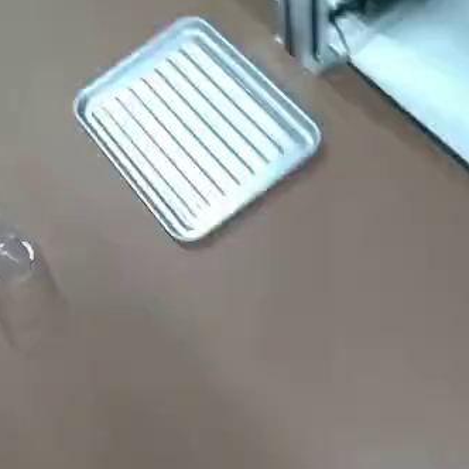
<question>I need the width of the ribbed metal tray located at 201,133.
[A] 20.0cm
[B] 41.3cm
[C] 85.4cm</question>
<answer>A</answer>
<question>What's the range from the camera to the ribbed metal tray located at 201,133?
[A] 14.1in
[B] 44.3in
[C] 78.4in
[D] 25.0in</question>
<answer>D</answer>
